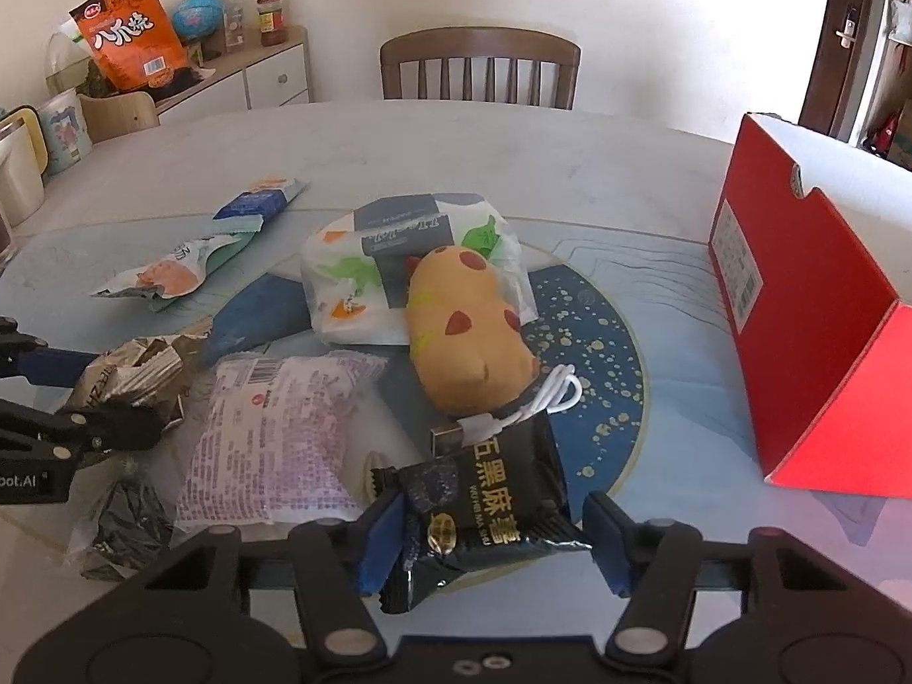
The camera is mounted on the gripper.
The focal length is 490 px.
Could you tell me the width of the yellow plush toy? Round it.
about 5 cm
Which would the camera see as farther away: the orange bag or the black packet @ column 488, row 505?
the orange bag
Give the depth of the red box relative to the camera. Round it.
about 12 cm
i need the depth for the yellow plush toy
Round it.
about 19 cm
